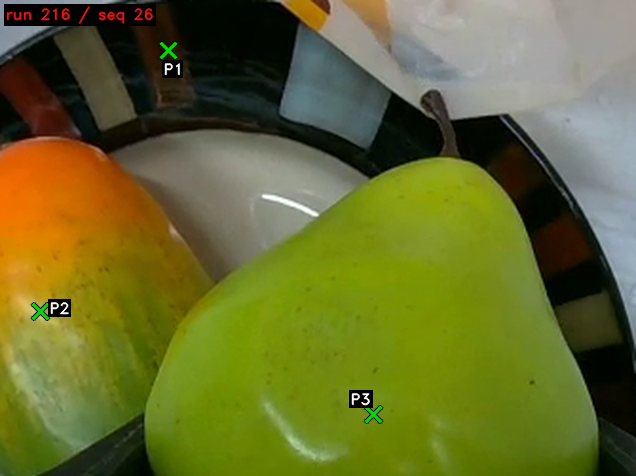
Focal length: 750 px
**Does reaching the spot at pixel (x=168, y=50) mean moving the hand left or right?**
Left.

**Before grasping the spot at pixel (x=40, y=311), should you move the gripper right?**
Nope.

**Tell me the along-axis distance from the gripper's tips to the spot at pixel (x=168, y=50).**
About 90mm.

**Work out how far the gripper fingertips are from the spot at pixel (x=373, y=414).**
About 51mm.

